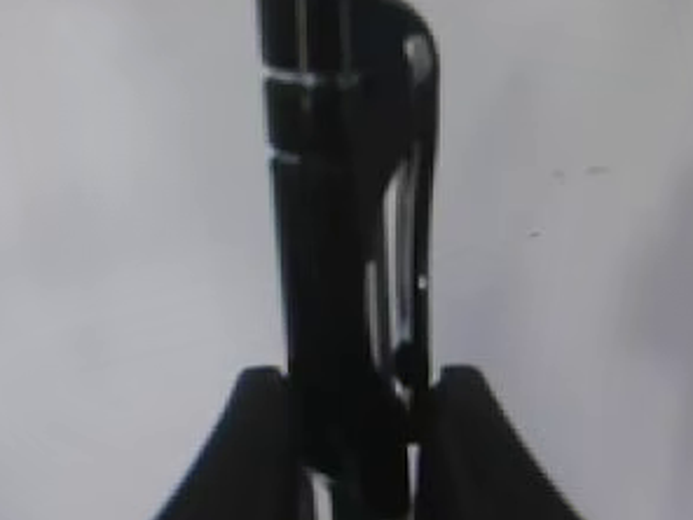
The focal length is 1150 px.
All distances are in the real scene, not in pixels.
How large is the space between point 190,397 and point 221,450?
12.4cm

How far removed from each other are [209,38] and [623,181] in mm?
80

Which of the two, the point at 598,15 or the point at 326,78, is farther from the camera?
the point at 598,15

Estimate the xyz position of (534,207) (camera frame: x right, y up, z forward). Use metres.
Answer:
(0.035, 0.010, 0.211)

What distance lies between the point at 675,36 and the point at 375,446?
12.3cm

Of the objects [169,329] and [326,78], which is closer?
[326,78]

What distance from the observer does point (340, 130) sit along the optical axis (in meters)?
0.098

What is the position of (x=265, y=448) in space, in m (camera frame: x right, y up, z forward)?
(-0.007, -0.016, 0.099)

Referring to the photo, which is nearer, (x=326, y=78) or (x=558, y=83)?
(x=326, y=78)

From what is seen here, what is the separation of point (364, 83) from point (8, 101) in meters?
0.131

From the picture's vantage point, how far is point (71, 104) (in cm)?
21.1

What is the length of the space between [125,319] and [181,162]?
1.25 inches

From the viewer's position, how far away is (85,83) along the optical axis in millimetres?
210

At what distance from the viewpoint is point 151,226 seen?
21.5 cm

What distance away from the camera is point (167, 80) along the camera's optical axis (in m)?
0.210

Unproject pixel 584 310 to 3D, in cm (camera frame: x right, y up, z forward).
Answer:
(4.4, -0.9, 21.5)

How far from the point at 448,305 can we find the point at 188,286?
49 mm

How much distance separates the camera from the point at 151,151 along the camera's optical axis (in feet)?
0.696

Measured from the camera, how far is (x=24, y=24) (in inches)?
8.21

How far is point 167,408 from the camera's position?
0.221 meters

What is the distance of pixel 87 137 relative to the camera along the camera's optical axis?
0.696 ft
